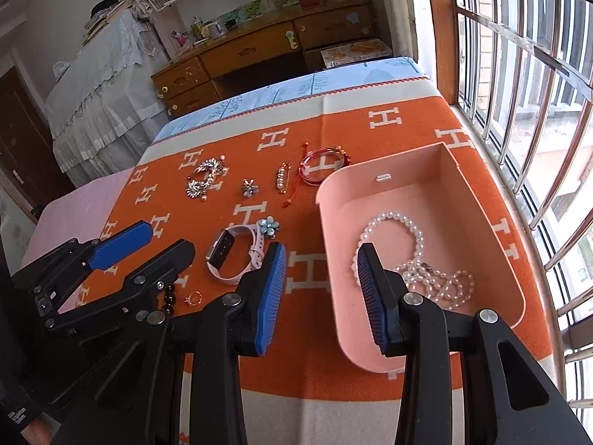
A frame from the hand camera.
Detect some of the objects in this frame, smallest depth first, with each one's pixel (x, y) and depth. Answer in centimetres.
white pearl necklace: [438, 286]; 18.3 cm
pink plastic tray: [426, 184]; 25.5 cm
red string bracelet: [345, 159]; 30.5 cm

